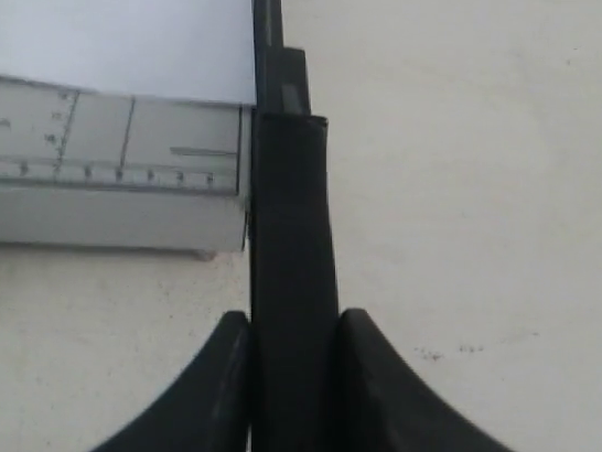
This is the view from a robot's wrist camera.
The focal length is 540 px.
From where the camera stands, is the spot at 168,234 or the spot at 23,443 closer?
spot at 23,443
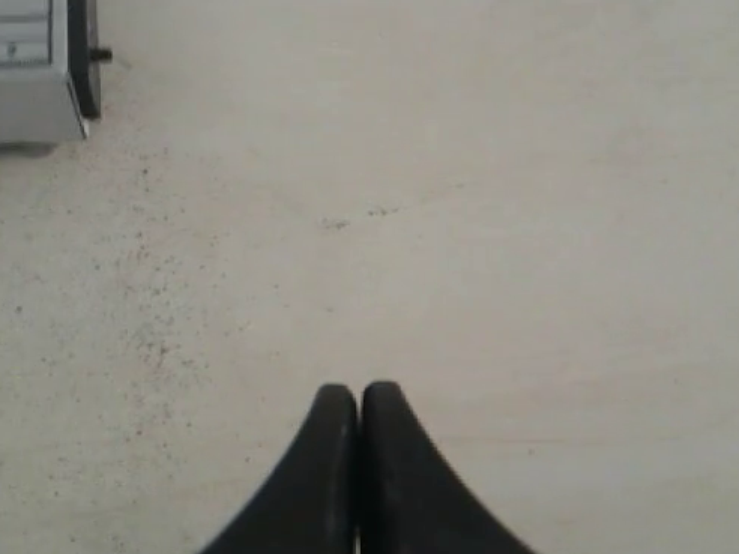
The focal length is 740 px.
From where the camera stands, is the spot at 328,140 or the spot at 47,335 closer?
spot at 47,335
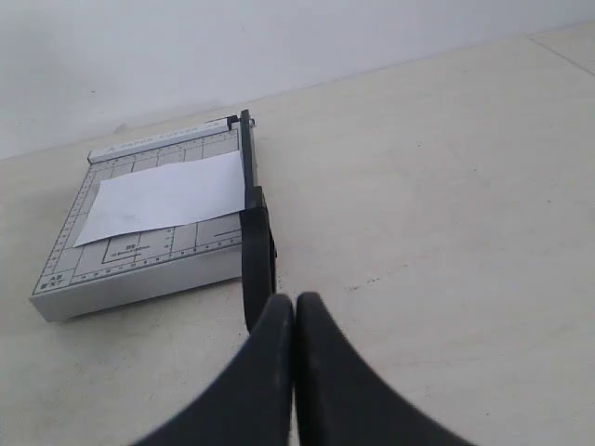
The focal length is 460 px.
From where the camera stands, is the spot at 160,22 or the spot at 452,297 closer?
spot at 452,297
